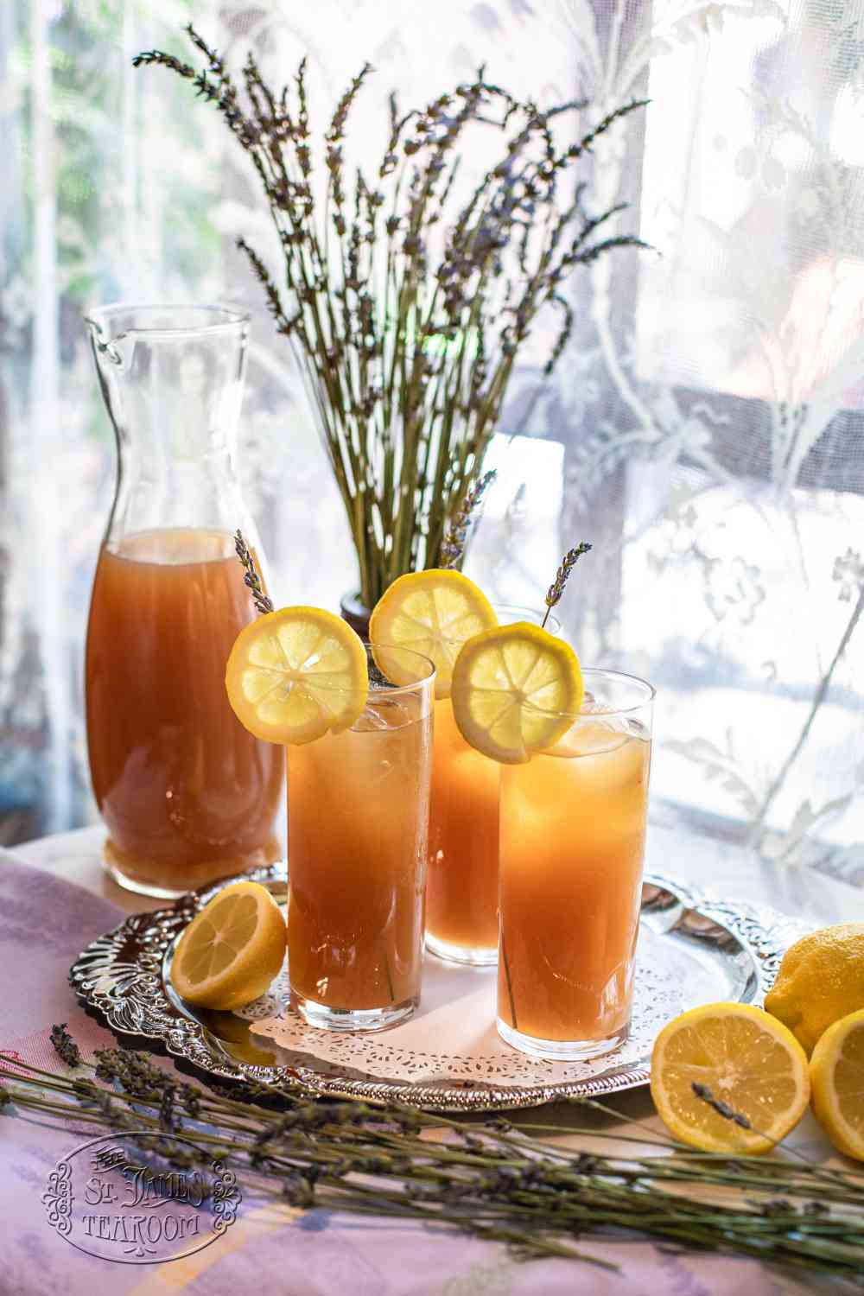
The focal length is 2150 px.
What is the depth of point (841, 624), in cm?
102.5
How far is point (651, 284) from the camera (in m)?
1.062
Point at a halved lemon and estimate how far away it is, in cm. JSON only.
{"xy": [729, 1078], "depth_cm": 81.1}
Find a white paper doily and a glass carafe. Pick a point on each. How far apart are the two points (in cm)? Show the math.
White paper doily: at (473, 1026), depth ≈ 89.2 cm
Glass carafe: at (174, 611), depth ≈ 98.3 cm
Offset in the image plane ≈ 22.0 cm
Depth offset = 98.3 − 89.2 = 9.1 cm
Straight-line distance = √(offset in the image plane² + depth offset²) = √(22.0² + 9.1²) = 23.8 cm
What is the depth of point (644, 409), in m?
1.080
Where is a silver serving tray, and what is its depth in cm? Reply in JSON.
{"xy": [251, 1057], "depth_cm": 85.8}
